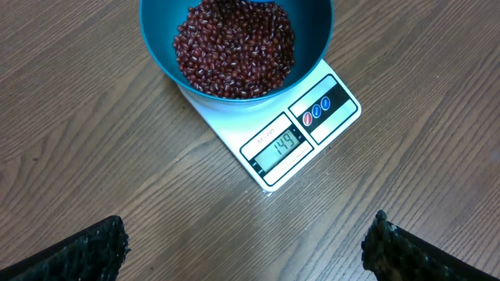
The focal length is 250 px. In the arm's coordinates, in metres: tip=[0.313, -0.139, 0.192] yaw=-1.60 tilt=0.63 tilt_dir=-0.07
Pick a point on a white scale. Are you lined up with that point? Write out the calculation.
White scale: pixel (275, 132)
Spot straight below the gripper: (244, 201)
Offset right in the picture ~ 0.034 m
Offset up in the picture ~ 0.077 m
Picture right, in the arm's axes = (cos(yaw), sin(yaw)) = (cos(-1.60), sin(-1.60)) = (-0.029, -1.000)
Picture up, in the arm's axes = (-sin(yaw), cos(yaw)) = (1.000, -0.029)
Move = offset right * picture right + offset up * picture up = 0.034 * (-0.029, -1.000) + 0.077 * (1.000, -0.029) = (0.076, -0.036) m
New position = tip + move = (0.313, -0.139) + (0.076, -0.036) = (0.389, -0.175) m
Distance to move = sqrt(0.076**2 + (-0.036)**2) = 0.084 m
Lined up (within 0.02 m)? 0.084 >= 0.02, so no
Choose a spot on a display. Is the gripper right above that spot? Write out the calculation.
Display: pixel (278, 149)
Spot straight below the gripper: (244, 201)
Offset right in the picture ~ 0.037 m
Offset up in the picture ~ 0.058 m
Picture right, in the arm's axes = (cos(yaw), sin(yaw)) = (cos(-1.60), sin(-1.60)) = (-0.029, -1.000)
Picture up, in the arm's axes = (-sin(yaw), cos(yaw)) = (1.000, -0.029)
Move = offset right * picture right + offset up * picture up = 0.037 * (-0.029, -1.000) + 0.058 * (1.000, -0.029) = (0.057, -0.039) m
New position = tip + move = (0.313, -0.139) + (0.057, -0.039) = (0.370, -0.178) m
Distance to move = sqrt(0.057**2 + (-0.039)**2) = 0.069 m
Lined up (within 0.02 m)? 0.069 >= 0.02, so no
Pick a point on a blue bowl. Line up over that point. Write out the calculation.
Blue bowl: pixel (162, 12)
Spot straight below the gripper: (244, 201)
Offset right in the picture ~ -0.081 m
Offset up in the picture ~ 0.180 m
Picture right, in the arm's axes = (cos(yaw), sin(yaw)) = (cos(-1.60), sin(-1.60)) = (-0.029, -1.000)
Picture up, in the arm's axes = (-sin(yaw), cos(yaw)) = (1.000, -0.029)
Move = offset right * picture right + offset up * picture up = -0.081 * (-0.029, -1.000) + 0.180 * (1.000, -0.029) = (0.182, 0.076) m
New position = tip + move = (0.313, -0.139) + (0.182, 0.076) = (0.495, -0.063) m
Distance to move = sqrt(0.182**2 + 0.076**2) = 0.197 m
Already lined up (within 0.02 m)? 0.197 >= 0.02, so no
